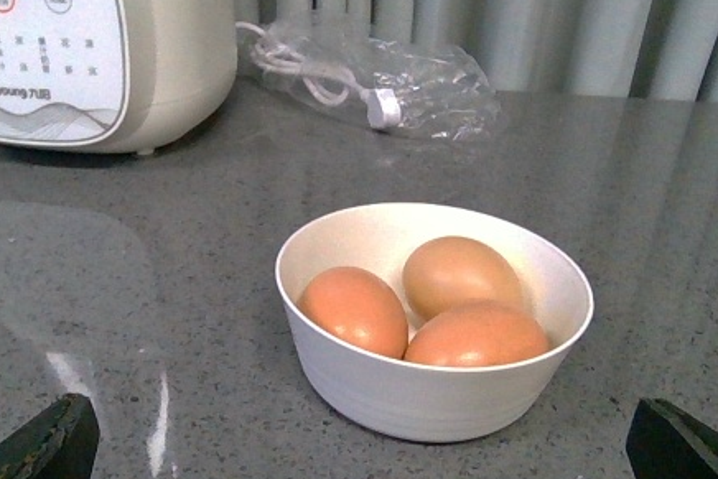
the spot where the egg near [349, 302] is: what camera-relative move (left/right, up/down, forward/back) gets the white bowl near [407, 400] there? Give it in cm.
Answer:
1.7cm to the left, 3.1cm up, 3.0cm forward.
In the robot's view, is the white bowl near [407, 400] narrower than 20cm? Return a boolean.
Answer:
True
